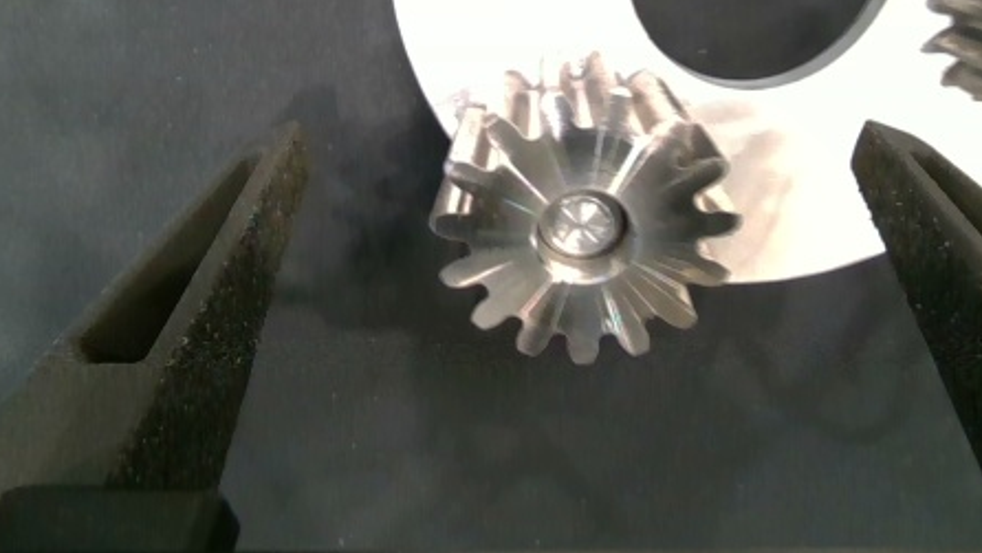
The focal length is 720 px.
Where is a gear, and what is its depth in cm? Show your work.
Pixel: (580, 201)
Opposite edges: (451, 239), (716, 184)
Apparent span = √((716 - 451)² + (239 - 184)²) = 271 px
Real span ≈ 4.0 cm
Distance = focal length · real span / apparent span = 720 · 4.0 / 271 = 10.6 cm
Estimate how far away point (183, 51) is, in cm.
15.1
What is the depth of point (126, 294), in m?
0.087
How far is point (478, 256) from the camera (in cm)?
10.9
